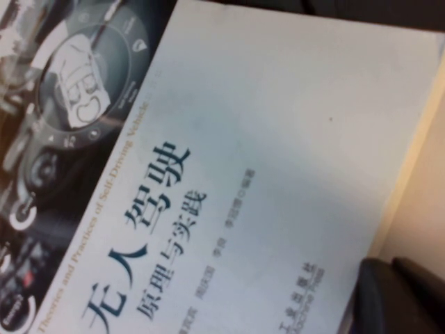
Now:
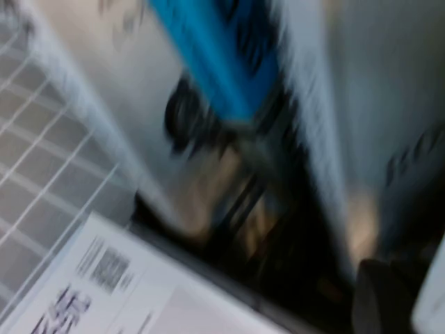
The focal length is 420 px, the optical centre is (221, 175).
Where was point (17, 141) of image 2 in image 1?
out of view
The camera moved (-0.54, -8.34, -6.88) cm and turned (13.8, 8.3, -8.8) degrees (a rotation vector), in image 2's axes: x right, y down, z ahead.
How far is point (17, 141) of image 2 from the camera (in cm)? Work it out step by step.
Same point in image 1: out of view, so can't triangulate
Depth by eye: about 37.0 cm
